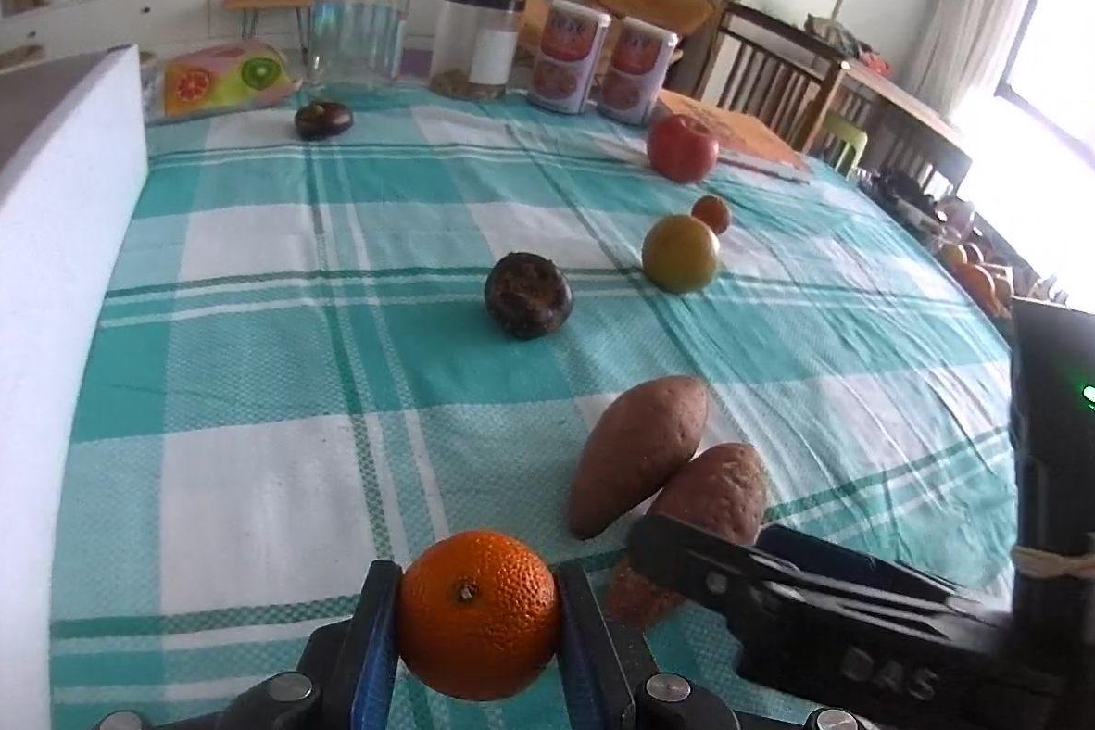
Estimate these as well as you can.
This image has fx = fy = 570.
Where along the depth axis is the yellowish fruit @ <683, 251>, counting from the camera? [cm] Roughly 30.9 cm from the viewpoint.
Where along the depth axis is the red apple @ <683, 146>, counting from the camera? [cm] Roughly 43.7 cm from the viewpoint.
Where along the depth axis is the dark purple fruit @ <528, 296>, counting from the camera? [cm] Roughly 26.5 cm from the viewpoint.
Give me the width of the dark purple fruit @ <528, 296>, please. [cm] It measures about 4.3 cm.
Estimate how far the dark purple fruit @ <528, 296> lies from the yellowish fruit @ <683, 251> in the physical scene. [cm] It's about 11.5 cm.
